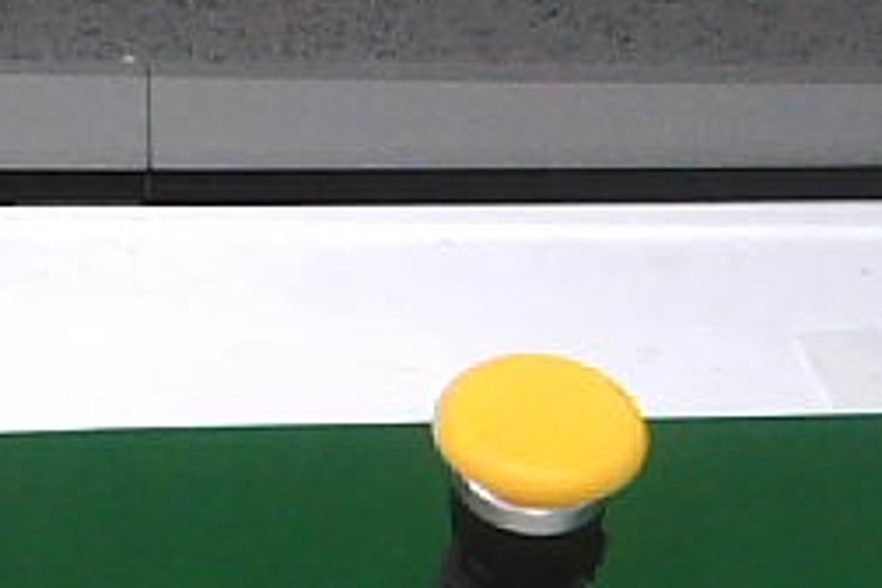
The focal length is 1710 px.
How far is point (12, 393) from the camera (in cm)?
52.1
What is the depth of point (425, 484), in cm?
40.0
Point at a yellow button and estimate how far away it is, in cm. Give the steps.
Position in the image: (530, 425)
Endpoints: (435, 430), (645, 430)
Apparent size = 645 - 435 = 210 px
Actual size ≈ 3.8 cm
Depth = focal length * actual size / apparent size = 1710 * 3.8 / 210 = 30.9 cm
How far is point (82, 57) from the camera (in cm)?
55.7
